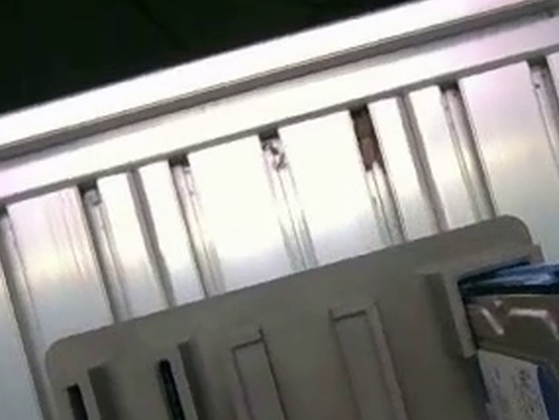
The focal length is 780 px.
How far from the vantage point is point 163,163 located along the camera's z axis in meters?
0.335

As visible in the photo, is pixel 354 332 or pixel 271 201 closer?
pixel 354 332

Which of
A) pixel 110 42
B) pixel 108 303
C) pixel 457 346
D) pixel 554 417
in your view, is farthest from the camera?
pixel 110 42

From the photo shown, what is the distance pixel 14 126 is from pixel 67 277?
2.65 inches

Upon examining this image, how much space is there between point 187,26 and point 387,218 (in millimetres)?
913

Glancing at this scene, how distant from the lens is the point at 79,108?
1.105 feet

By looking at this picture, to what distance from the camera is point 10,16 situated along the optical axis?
1201 mm

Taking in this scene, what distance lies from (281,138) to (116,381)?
0.400ft

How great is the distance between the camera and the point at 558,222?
326 millimetres

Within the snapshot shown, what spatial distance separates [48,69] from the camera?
1.191 meters

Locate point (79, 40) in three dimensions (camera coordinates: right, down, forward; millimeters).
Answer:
(-295, -249, 1192)

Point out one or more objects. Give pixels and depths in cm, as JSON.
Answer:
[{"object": "hard disk", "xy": [546, 411], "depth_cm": 21.1}]

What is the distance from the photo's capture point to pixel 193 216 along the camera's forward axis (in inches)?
13.21

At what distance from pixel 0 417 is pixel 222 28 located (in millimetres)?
929

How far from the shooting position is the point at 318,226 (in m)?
0.329

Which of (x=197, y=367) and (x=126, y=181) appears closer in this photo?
(x=197, y=367)

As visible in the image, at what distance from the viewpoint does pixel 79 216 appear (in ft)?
1.093

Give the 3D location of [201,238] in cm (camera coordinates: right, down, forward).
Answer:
(-3.3, 1.3, 33.4)
